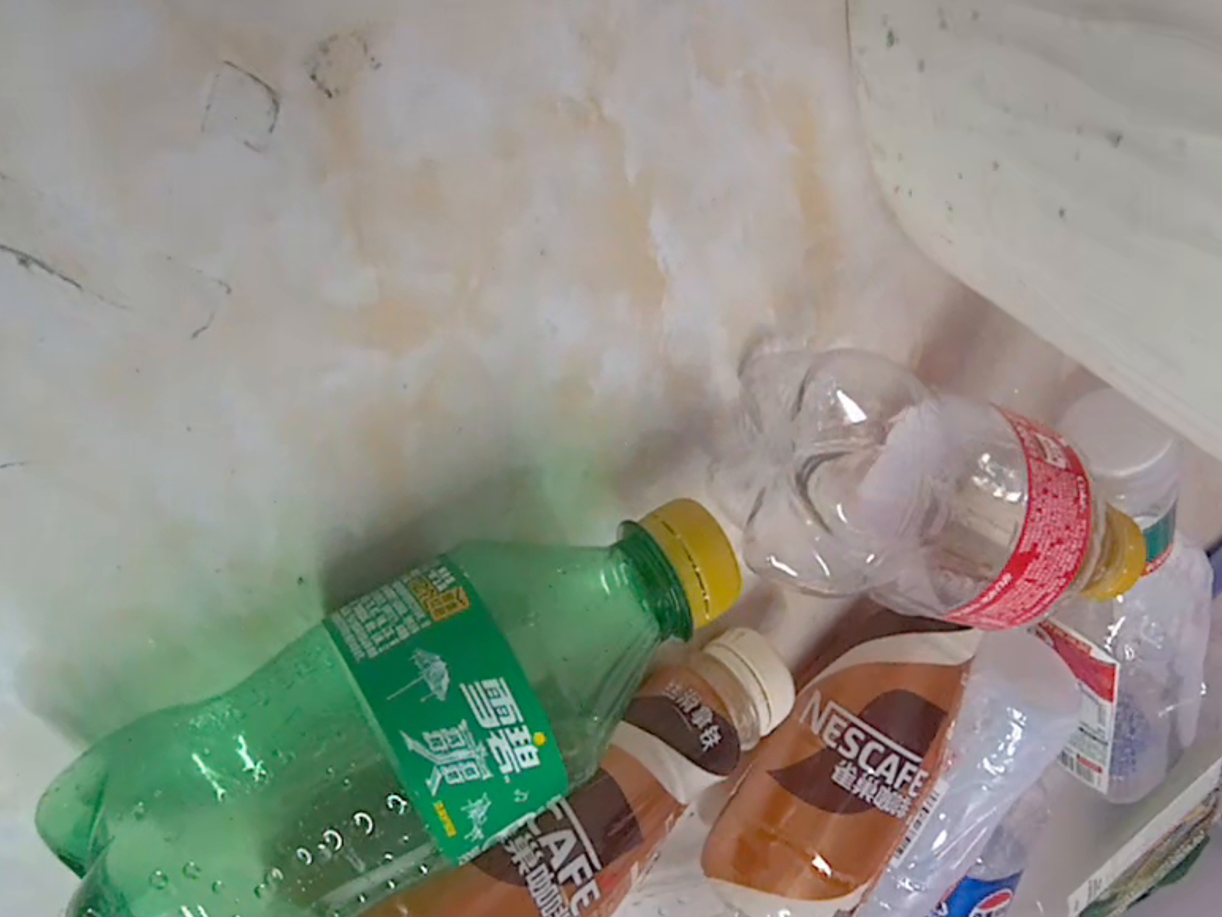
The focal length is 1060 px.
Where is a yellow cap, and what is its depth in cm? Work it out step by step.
Position in the image: (684, 532)
Endpoints: (667, 503), (726, 612)
Apparent size = sqrt((726 - 667)^2 + (612 - 503)^2) = 124 px
True size: about 3.0 cm
Distance from the camera = focal length * true size / apparent size = 1060 * 3.0 / 124 = 25.6 cm
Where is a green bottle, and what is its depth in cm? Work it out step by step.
Position in the image: (263, 810)
Endpoints: (328, 619), (471, 857)
Apparent size = sqrt((471 - 328)^2 + (857 - 619)^2) = 278 px
True size: about 5.8 cm
Distance from the camera = focal length * true size / apparent size = 1060 * 5.8 / 278 = 22.1 cm
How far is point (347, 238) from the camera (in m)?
0.211
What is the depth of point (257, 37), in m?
0.183
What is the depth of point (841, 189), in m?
0.278
